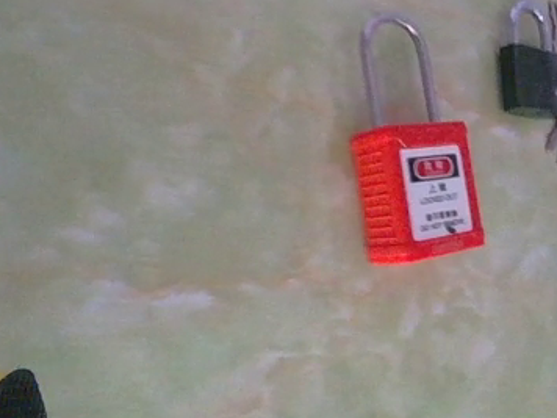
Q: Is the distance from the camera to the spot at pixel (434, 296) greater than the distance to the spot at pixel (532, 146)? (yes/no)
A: No.
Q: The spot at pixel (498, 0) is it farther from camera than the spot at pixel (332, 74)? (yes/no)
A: Yes.
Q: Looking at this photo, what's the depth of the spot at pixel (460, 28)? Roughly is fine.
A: 0.24 meters.
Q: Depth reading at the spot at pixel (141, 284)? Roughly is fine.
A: 0.17 meters.
